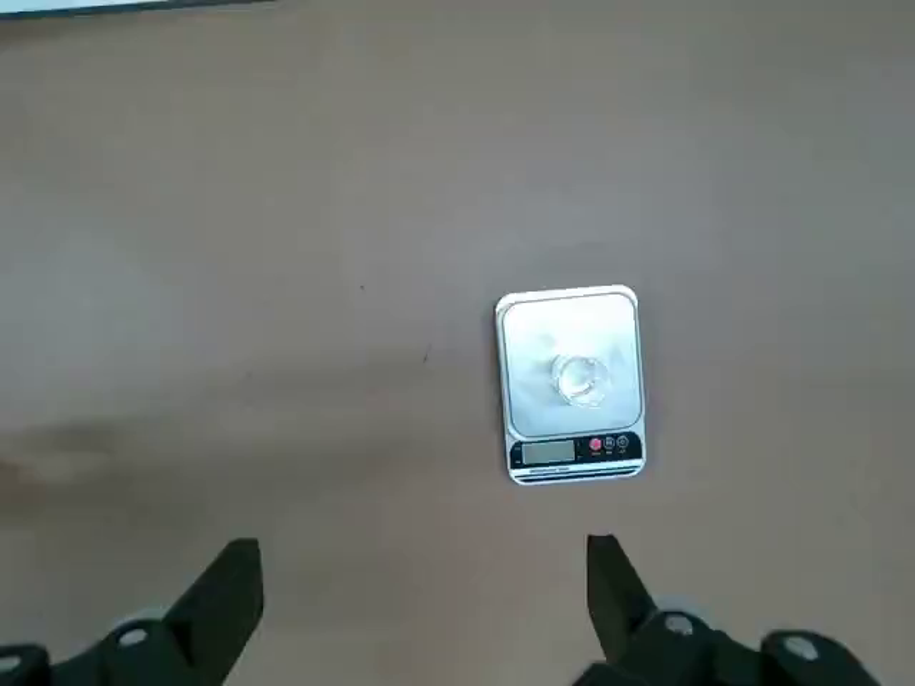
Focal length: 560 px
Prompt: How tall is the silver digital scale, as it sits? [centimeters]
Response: Around 3.2 cm.

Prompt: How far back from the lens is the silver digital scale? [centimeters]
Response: Around 56.7 cm.

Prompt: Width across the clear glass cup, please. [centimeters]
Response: Around 5.8 cm.

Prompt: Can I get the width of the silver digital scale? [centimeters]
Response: Around 14.2 cm.

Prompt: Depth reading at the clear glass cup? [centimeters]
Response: Around 57.0 cm.

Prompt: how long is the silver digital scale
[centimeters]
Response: Around 20.5 cm.

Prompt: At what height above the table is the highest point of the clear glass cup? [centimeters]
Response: Around 3.1 cm.

